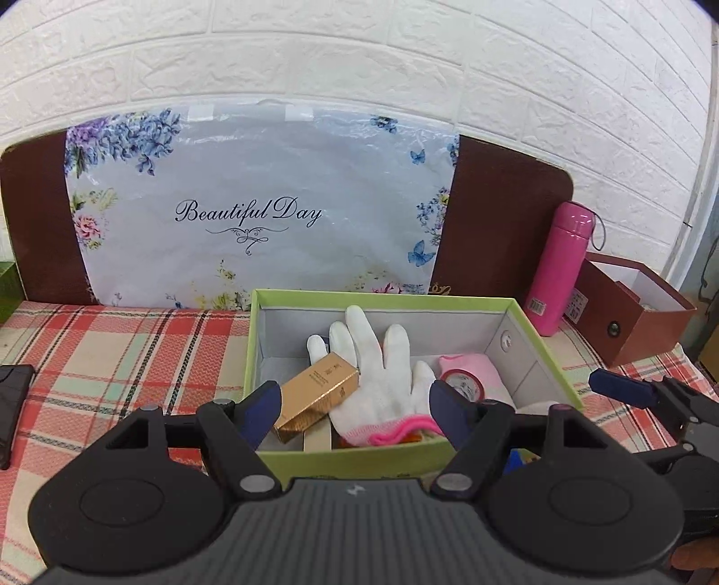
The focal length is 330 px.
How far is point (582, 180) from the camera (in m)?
0.418
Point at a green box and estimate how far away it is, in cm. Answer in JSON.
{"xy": [440, 326], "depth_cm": 35.3}
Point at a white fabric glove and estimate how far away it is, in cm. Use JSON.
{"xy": [388, 407], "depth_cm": 26.7}
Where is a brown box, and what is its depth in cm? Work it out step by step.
Location: (318, 389)
Endpoints: (296, 375), (326, 414)
Size in pixels = √((326 - 296)² + (414 - 375)²) = 49 px
True size ≈ 3.8 cm
Depth = focal length · true size / size in pixels = 330 · 3.8 / 49 = 25.6 cm
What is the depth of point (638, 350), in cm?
39.5
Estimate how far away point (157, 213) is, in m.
0.334
